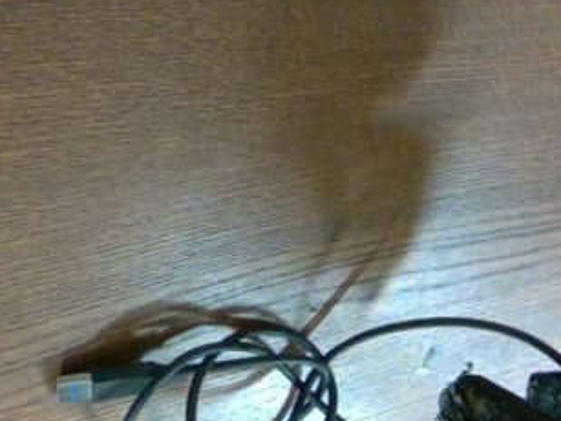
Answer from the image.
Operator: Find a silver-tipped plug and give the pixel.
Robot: (75,388)
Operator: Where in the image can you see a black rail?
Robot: I can't tell, because I don't see any black rail.
